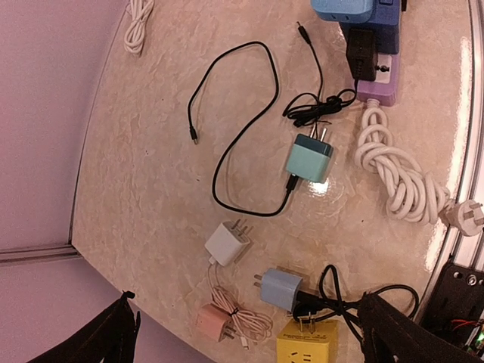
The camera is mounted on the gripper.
Query: Vertical offset of the light blue charger at <355, 11> w.r.t. gripper axis, tool frame.
Result: 13.8 cm up
Query: Vertical offset of the purple power strip w.r.t. gripper axis, tool frame.
Result: 6.6 cm up
Query: What's the approach-axis offset to the purple power strip from the fingertips?
Result: 19.7 cm
Query: For the purple power strip, what's the left/right correction for the gripper?
Result: 14.6 cm to the right
Query: How far ahead of your fingertips is the light blue charger at <355, 11>, counting only the way the gripper faces?
Result: 16.5 cm
Query: Do I correct left or right to get aligned with the light blue charger at <355, 11>?
Result: right
Query: Could you tell me how far to the left or right the plug at <229, 240> is from the fingers?
Result: 1.7 cm to the left
Query: What's the camera depth reading for the plug at <229, 240>?
Result: 32.5 cm
